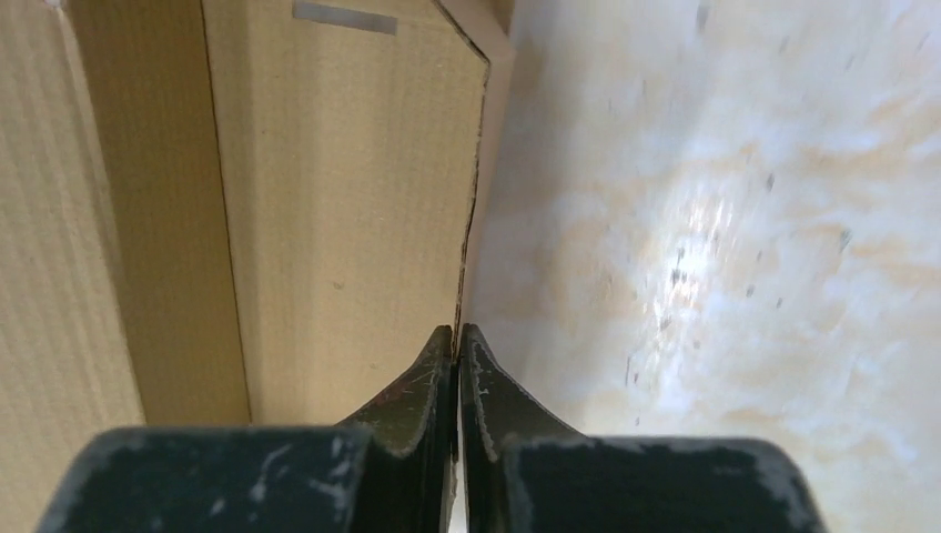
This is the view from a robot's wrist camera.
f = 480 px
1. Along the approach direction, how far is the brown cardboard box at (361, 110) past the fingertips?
Still 7.0 cm.
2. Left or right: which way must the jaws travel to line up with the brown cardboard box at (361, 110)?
The answer is left.
